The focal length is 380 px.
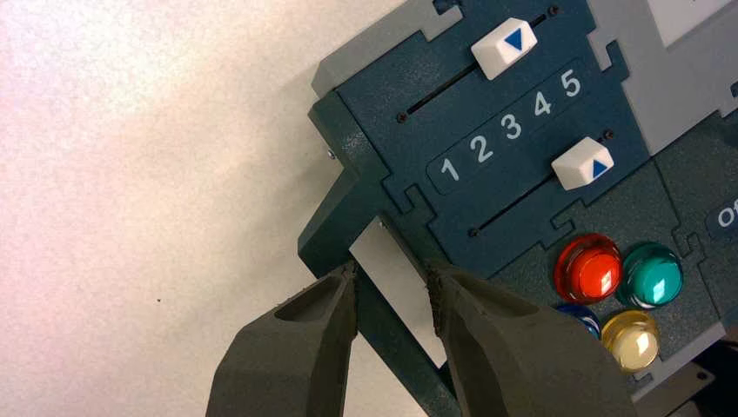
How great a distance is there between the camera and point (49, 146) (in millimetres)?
186

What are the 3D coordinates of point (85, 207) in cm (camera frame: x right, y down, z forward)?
(-14.8, -0.1, 19.6)

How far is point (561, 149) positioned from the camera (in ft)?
0.461

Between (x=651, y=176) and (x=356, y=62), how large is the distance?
127mm

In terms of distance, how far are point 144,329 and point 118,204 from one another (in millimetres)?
75

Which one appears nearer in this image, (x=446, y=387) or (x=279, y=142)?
(x=446, y=387)

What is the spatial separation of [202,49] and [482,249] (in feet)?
0.544

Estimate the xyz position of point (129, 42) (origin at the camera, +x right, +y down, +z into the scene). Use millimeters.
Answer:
(-116, -82, 182)

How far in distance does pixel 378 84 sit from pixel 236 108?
0.106m

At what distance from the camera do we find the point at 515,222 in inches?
5.66

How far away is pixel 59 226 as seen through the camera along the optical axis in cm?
19.6

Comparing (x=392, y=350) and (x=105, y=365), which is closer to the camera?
(x=392, y=350)

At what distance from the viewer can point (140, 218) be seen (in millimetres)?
202

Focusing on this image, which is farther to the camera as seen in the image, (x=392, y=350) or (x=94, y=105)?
(x=94, y=105)

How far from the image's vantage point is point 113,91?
7.31 inches

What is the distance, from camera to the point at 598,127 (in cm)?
14.1

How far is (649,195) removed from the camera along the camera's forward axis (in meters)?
0.153
